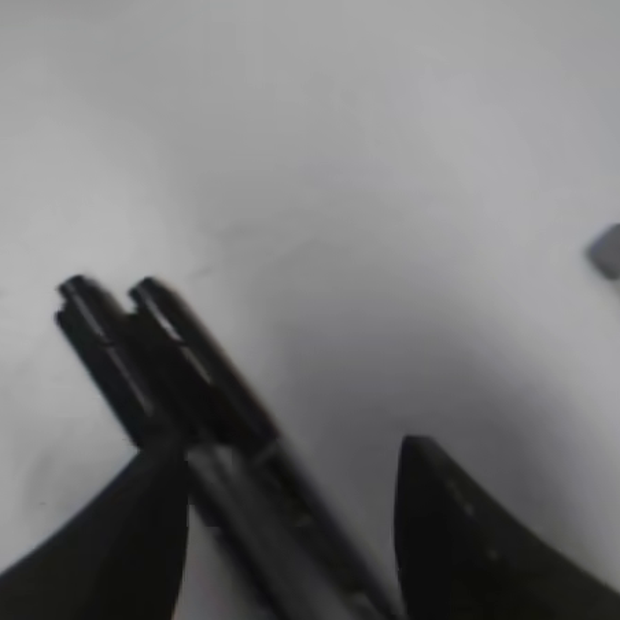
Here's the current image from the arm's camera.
side offset from the gripper to the pens seen at (196, 349) - left 2.2 cm
jaw tips to the pens seen at (196, 349) forward along the gripper's pointing direction - 4.8 cm
